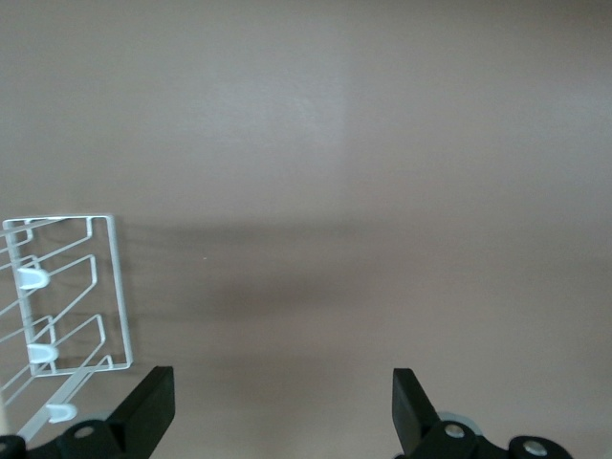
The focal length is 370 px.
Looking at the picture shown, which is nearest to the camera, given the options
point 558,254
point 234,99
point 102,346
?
point 234,99

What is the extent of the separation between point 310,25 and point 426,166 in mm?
249

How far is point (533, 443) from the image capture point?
9.6cm

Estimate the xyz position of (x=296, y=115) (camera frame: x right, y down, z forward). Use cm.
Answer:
(-1.6, -16.0, 50.1)

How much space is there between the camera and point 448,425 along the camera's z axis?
0.105 m

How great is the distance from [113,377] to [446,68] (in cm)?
65.6

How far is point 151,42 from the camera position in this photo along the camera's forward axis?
0.465 m

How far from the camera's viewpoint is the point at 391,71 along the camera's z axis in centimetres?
50.2

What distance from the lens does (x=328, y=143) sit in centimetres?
51.3

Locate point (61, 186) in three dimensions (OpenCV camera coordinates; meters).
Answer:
(-0.329, -0.062, 0.489)

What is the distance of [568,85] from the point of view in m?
0.530

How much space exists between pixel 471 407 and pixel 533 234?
308mm

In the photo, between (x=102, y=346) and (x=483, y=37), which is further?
(x=102, y=346)

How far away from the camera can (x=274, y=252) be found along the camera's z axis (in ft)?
1.761

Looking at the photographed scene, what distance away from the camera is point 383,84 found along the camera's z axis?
0.504m

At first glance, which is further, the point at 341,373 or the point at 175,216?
the point at 341,373

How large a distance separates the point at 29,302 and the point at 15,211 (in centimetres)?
12.8
